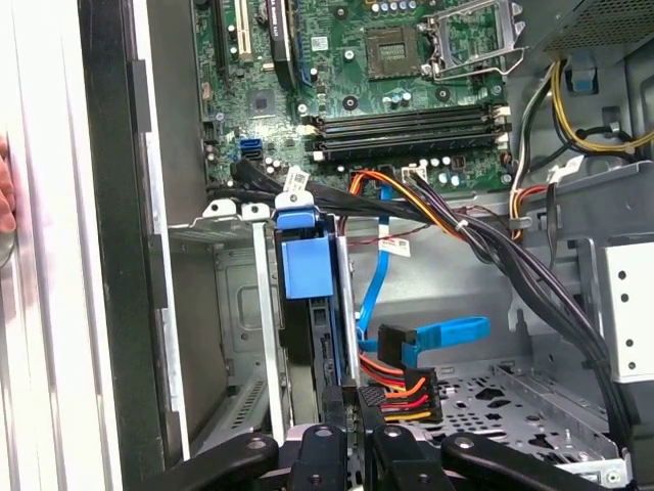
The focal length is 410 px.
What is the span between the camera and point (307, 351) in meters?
0.188

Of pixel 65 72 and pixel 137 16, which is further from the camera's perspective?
pixel 65 72

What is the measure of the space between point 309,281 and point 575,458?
155 millimetres

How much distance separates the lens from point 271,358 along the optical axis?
0.186m

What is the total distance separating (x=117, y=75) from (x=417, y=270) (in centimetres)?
25.6

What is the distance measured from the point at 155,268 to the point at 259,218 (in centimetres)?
4.9

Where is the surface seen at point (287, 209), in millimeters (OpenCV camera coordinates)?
(-17, -18, 184)

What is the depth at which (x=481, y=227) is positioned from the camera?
26.7 centimetres

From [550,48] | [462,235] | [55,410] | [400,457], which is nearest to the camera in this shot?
[400,457]

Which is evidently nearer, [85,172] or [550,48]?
[550,48]

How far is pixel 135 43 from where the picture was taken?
17.5 cm

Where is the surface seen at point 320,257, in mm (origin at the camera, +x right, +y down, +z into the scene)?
(-2, 3, 184)

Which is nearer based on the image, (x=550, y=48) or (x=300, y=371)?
(x=300, y=371)

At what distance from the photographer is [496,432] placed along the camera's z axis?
9.11 inches

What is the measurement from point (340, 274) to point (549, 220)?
6.09 inches

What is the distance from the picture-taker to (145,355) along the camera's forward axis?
0.167m

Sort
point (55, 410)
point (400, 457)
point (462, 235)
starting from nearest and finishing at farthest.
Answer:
point (400, 457), point (462, 235), point (55, 410)

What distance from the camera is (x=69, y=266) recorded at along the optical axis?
345 millimetres

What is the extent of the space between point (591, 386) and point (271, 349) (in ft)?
0.687

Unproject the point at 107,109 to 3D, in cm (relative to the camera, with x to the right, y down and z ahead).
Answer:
(-9.1, -5.9, 16.9)

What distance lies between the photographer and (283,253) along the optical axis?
18.2cm

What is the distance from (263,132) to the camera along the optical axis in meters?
0.326
